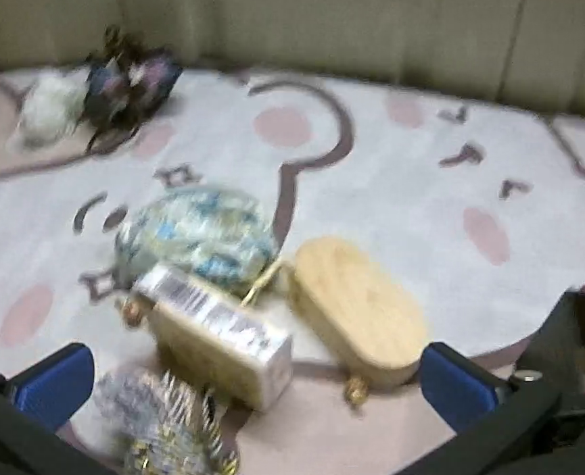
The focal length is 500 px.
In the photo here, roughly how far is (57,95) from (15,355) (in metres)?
0.227

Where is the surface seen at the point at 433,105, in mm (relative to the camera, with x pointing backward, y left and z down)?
(-403, -119, -110)

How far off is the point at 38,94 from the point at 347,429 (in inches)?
13.60

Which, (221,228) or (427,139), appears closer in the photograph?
(221,228)

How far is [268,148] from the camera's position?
1.224 feet

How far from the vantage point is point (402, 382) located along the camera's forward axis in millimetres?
251

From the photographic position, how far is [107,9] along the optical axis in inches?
16.65

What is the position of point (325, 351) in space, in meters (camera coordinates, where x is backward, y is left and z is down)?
(-0.267, -0.018, 0.061)

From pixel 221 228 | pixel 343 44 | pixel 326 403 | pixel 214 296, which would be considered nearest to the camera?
pixel 214 296

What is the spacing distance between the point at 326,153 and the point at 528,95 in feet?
0.661

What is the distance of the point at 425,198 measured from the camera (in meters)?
0.342

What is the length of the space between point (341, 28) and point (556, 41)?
18.6 cm

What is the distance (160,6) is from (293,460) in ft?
1.272

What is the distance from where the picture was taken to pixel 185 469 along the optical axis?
0.635ft

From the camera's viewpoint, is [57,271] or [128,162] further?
[128,162]

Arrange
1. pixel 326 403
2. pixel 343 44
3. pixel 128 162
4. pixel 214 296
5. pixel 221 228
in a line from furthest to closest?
pixel 343 44, pixel 128 162, pixel 221 228, pixel 326 403, pixel 214 296

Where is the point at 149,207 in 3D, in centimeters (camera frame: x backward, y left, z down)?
(-30.1, 8.7, -1.8)

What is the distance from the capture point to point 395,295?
0.264 meters

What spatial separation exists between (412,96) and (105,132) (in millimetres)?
261

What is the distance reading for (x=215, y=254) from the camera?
10.52 inches

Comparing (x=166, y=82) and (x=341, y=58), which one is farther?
(x=341, y=58)

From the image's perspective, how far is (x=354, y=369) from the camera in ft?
0.824

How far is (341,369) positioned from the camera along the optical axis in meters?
0.259
